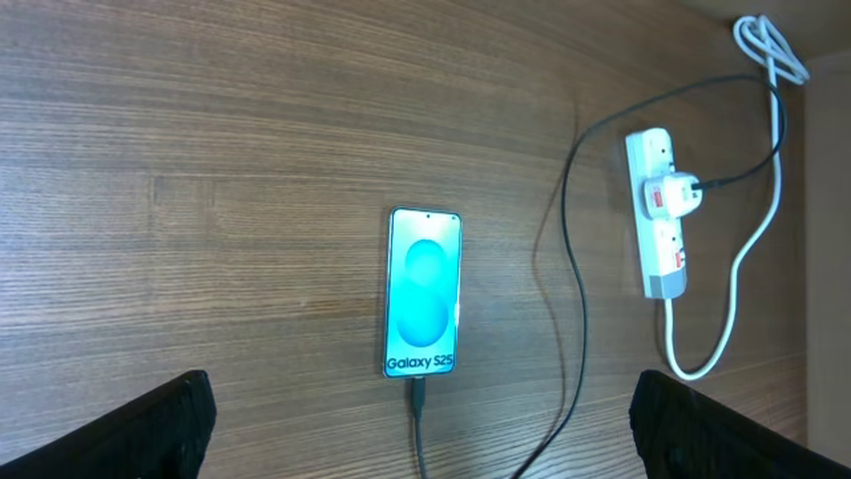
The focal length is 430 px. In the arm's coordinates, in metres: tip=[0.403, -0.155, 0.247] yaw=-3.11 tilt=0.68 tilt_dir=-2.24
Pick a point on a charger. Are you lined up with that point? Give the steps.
Charger: at (415, 426)
Going straight down, the gripper lands at: (265, 297)
Error right in the picture ~ 0.130 m
Error up in the picture ~ -0.119 m
Picture right, in the arm's axes = (cos(yaw), sin(yaw)) = (cos(-3.11), sin(-3.11)) = (-1.000, -0.032)
Picture up, in the arm's axes = (-sin(yaw), cos(yaw)) = (0.032, -1.000)
Move = error right * picture right + error up * picture up = 0.130 * (-1.000, -0.032) + (-0.119) * (0.032, -1.000) = (-0.134, 0.115) m
New position = tip + move = (0.403, -0.155) + (-0.134, 0.115) = (0.269, -0.040) m
Length of the move = sqrt((-0.134)**2 + 0.115**2) = 0.177 m
Lined up (within 0.02 m)? 0.177 >= 0.02, so no
